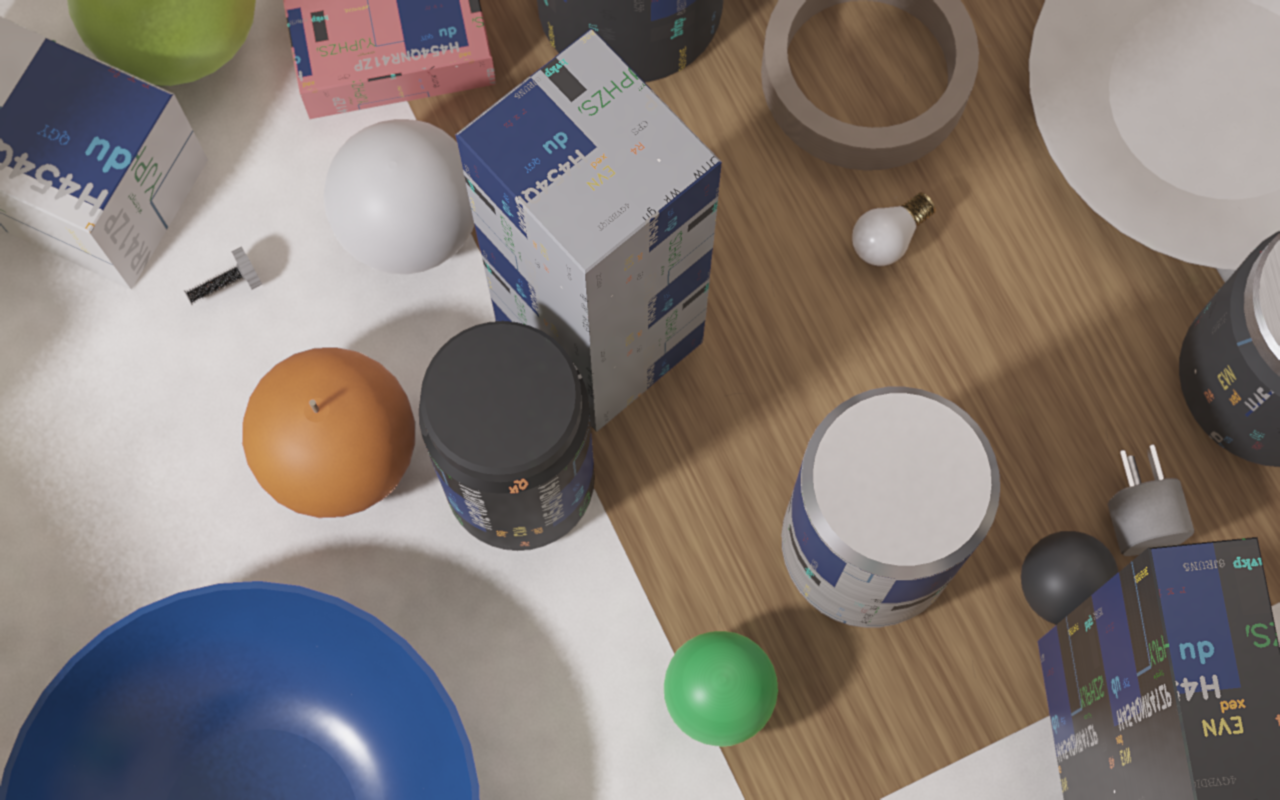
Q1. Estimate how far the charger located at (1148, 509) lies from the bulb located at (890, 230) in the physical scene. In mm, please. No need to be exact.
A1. 162 millimetres

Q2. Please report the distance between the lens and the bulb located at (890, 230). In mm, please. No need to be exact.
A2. 827 millimetres

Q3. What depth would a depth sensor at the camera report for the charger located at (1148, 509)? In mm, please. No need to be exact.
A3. 780 millimetres

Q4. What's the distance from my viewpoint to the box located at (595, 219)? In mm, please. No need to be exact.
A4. 645 millimetres

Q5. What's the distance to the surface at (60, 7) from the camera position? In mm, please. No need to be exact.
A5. 885 millimetres

